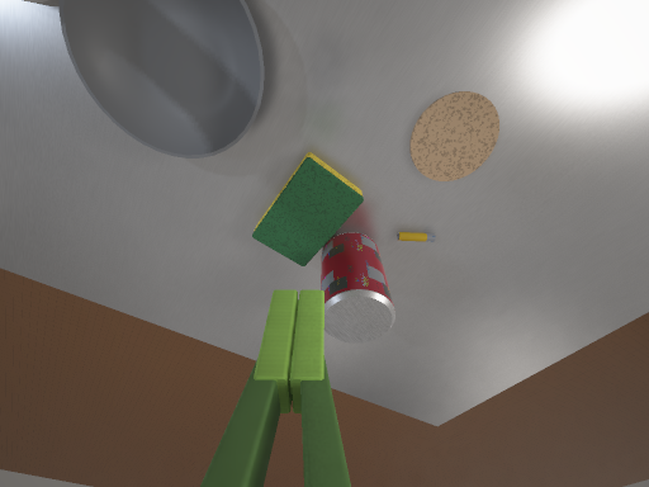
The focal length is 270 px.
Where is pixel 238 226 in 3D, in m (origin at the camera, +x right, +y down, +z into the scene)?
(-0.104, -0.021, 0.336)

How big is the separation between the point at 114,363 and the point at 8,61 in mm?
2068

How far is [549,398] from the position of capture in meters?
1.936

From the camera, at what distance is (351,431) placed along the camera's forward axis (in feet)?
7.350

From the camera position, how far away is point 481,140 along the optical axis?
0.274m

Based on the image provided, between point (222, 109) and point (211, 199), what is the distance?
0.101 metres

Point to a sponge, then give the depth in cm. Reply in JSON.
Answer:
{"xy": [307, 211], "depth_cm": 29.6}

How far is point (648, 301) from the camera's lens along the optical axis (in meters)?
0.396

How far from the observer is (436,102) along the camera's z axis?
0.256 m

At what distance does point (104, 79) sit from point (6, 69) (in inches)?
4.10

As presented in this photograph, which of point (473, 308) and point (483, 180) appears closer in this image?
point (483, 180)

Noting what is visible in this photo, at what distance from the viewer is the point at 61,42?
238 mm

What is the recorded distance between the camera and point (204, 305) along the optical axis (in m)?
0.410

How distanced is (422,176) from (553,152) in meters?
0.132

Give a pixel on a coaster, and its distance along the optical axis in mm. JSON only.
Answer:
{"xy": [454, 136], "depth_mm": 272}

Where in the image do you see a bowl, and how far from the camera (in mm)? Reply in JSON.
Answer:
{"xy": [169, 69], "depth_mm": 244}

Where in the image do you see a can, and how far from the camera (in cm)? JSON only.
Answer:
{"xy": [355, 289], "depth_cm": 24.9}

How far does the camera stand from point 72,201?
31.9 cm

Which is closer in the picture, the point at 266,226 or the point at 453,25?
the point at 453,25

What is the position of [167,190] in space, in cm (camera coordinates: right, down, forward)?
(-17.7, -6.0, 31.1)

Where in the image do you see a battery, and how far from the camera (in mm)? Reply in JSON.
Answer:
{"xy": [416, 236], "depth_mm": 330}
